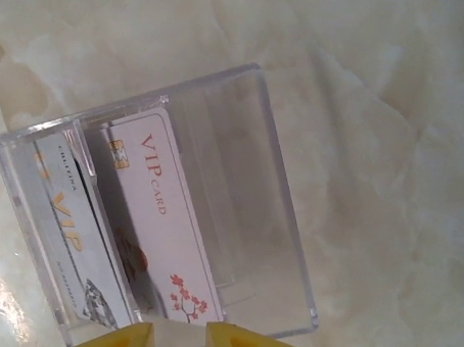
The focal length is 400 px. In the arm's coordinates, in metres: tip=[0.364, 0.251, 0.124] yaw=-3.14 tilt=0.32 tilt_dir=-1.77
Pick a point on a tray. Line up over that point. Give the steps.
Tray: pixel (252, 181)
Where the gripper would land: (168, 256)
Gap right in the picture ≈ 0.045 m
Gap up in the picture ≈ 0.024 m
Picture right, in the arm's axes = (cos(yaw), sin(yaw)) = (cos(-3.14), sin(-3.14)) = (-1.000, -0.002)
Picture up, in the arm's axes = (-sin(yaw), cos(yaw)) = (0.002, -1.000)
Move = gap right × picture right + gap up × picture up = 0.045 × (-1.000, -0.002) + 0.024 × (0.002, -1.000) = (-0.045, -0.024) m
Goal = tip + move = (0.364, 0.251) + (-0.045, -0.024) = (0.319, 0.227) m
Length of the move = √((-0.045)² + (-0.024)²) = 0.051 m
Already lined up (within 0.02 m)? 0.051 ≥ 0.02, so no
